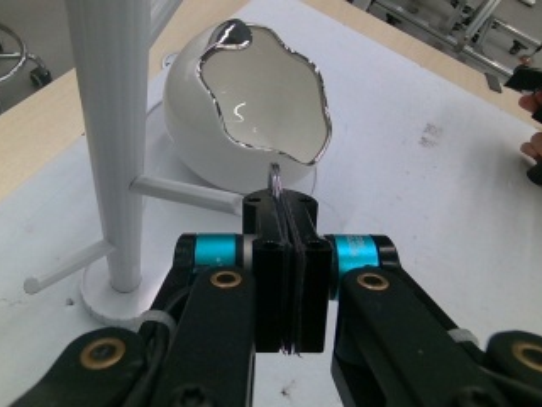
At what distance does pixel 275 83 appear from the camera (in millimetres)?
322

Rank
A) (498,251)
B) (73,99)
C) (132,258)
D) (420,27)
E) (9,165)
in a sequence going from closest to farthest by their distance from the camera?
(132,258) → (9,165) → (73,99) → (498,251) → (420,27)

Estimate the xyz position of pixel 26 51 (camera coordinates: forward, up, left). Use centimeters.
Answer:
(103.4, 45.4, 73.2)

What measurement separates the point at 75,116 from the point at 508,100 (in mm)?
620

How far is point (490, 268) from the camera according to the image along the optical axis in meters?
0.372

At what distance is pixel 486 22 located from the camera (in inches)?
80.93

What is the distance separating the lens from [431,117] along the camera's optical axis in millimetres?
483

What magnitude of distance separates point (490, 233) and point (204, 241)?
0.394 meters

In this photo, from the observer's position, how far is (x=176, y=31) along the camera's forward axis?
0.454 m

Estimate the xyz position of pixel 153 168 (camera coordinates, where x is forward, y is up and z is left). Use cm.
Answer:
(29.6, 2.9, 9.7)

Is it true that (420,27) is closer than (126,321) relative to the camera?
No

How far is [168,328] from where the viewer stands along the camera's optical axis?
6.5 centimetres

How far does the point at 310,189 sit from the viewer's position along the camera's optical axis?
346 millimetres

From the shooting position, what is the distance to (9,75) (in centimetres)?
96.6

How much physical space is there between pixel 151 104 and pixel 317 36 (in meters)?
0.278

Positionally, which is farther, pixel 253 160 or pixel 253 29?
pixel 253 29

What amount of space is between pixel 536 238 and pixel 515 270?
2.50 inches

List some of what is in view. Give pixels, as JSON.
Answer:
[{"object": "small shiny metal ring", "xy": [275, 177]}]
